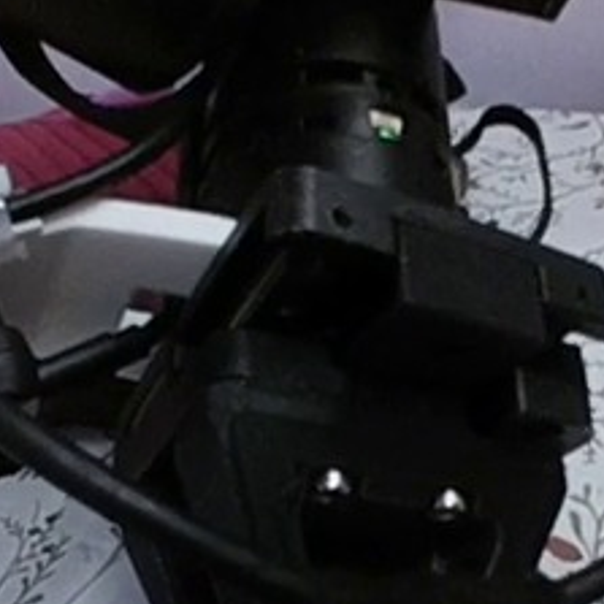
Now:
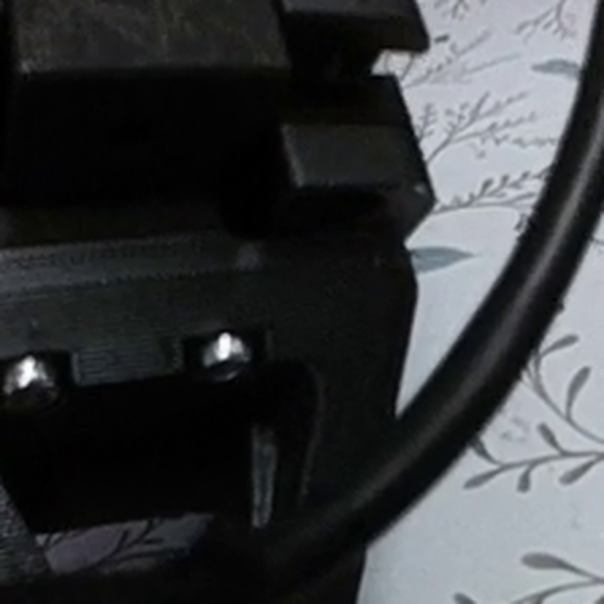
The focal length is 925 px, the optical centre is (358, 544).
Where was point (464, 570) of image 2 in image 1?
out of view
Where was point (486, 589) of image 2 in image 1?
out of view
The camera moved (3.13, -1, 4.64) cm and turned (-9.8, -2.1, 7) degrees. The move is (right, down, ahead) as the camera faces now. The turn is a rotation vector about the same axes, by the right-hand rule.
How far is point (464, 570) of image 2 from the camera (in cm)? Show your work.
Match in image 1: out of view, so can't triangulate
Estimated depth ≈ 15.4 cm
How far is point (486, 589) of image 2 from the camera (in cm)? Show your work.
Match in image 1: out of view, so can't triangulate
Estimated depth ≈ 15.1 cm
